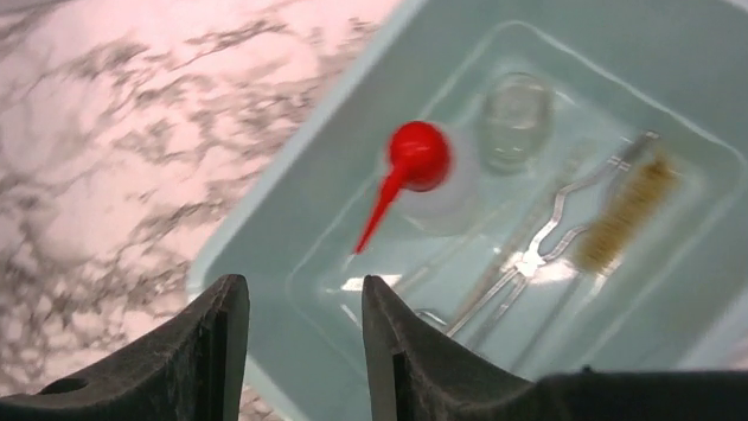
Keeping the gripper fixed, which way in the image must the pale teal tub near (669, 50) be moved to line up with it: left or right?
A) left B) right
A
what side of the red funnel near (417, 145) is the gripper on, horizontally speaking, in this image?
A) right B) left
B
Relative to where the red funnel near (417, 145) is in the frame, is the pale teal tub near (669, 50) up or down?
A) up B) down
A
